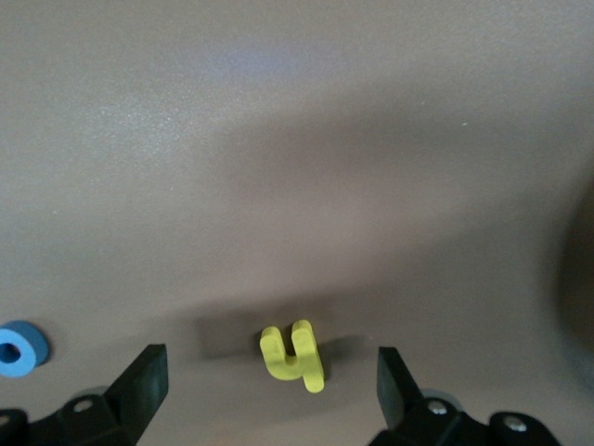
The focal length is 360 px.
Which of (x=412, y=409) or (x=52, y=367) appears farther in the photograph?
(x=52, y=367)

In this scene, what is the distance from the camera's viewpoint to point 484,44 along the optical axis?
0.429 feet

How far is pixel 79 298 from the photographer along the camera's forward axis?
16.1 centimetres

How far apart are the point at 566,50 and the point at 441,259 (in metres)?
0.090

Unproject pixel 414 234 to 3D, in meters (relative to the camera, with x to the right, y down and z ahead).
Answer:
(0.048, 0.004, 0.150)

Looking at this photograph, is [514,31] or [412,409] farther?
[514,31]

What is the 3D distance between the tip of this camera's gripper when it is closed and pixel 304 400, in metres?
0.029

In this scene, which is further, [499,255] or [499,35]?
[499,255]

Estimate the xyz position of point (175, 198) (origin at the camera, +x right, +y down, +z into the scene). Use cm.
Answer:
(-5.1, -1.1, 14.8)

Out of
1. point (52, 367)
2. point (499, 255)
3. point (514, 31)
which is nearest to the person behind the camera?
point (514, 31)

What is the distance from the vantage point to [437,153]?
0.141 m

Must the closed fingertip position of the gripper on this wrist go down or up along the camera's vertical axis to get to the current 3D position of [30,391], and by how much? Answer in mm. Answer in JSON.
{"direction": "down", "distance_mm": 22}

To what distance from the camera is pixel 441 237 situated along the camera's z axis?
0.150 m

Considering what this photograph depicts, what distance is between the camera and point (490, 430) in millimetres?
97

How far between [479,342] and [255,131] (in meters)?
0.135

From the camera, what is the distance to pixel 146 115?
14.0 centimetres

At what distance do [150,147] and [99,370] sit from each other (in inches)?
4.35

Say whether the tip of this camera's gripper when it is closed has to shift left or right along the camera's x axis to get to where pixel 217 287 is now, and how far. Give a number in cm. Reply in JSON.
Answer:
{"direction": "left", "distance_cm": 2.5}

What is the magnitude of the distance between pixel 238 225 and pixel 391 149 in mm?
69

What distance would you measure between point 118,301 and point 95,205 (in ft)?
0.145

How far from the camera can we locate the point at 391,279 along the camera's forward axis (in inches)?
6.09

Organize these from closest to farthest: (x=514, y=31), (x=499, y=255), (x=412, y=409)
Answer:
(x=412, y=409) < (x=514, y=31) < (x=499, y=255)

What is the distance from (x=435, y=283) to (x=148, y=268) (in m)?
0.125

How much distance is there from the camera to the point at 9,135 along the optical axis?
0.144 metres

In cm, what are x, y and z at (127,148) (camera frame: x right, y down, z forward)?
(-6.9, -3.1, 14.4)

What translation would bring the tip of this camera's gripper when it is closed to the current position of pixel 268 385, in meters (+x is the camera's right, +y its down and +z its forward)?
(-0.004, 0.017, 0.006)

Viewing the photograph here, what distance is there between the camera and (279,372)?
161 mm
